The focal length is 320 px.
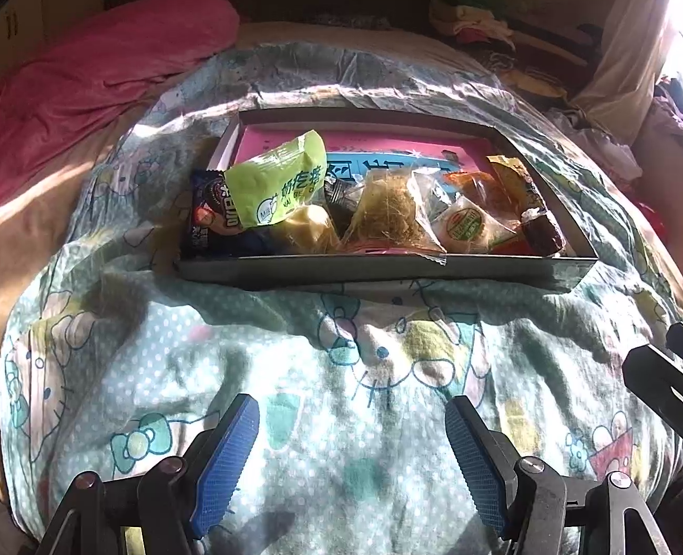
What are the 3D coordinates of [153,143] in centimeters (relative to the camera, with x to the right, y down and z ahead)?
(-22.7, -16.8, 32.3)

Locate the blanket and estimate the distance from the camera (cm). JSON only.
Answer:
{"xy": [362, 375], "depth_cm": 16.8}

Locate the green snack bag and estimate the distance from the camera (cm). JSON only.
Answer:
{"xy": [277, 185], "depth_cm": 16.1}

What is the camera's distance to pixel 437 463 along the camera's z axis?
0.141 meters

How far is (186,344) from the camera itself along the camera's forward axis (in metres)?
0.158

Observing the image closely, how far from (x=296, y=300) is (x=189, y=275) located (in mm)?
66

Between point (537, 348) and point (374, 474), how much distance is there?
137mm

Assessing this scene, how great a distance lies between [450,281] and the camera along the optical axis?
0.199 m

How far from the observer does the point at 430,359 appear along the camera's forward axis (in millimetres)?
177

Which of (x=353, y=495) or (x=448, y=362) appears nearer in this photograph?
(x=353, y=495)

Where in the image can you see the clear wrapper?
(393, 212)

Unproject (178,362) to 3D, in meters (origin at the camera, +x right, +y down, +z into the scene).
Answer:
(-0.084, 0.041, 0.146)

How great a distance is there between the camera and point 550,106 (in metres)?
1.263

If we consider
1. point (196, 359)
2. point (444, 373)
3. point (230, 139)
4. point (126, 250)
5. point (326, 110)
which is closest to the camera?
point (196, 359)

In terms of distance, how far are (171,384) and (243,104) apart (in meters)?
0.383

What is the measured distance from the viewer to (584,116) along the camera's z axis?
3.669 feet

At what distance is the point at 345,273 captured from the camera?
0.188m

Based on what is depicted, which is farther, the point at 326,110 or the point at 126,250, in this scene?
the point at 326,110

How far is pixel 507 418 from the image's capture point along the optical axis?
0.523 feet

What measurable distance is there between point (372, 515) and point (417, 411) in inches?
2.38
